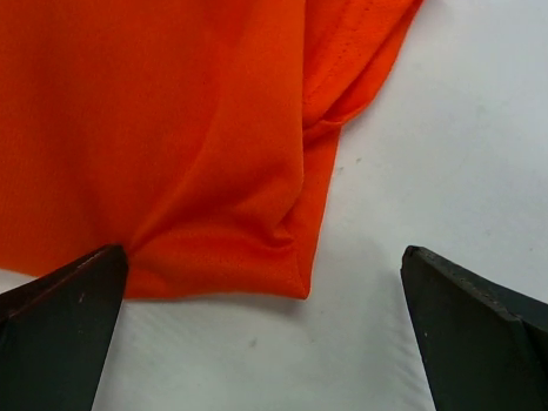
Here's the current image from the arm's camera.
Measured from the camera, the closer of point x=249, y=96 and point x=389, y=359 is point x=249, y=96.
The estimated depth of point x=332, y=374 from the camera is 15.8 centimeters.
Point x=238, y=196 is at a depth of 14.4 centimeters.
A straight line from point x=332, y=374 to point x=179, y=381 would be 5.1 centimeters long.
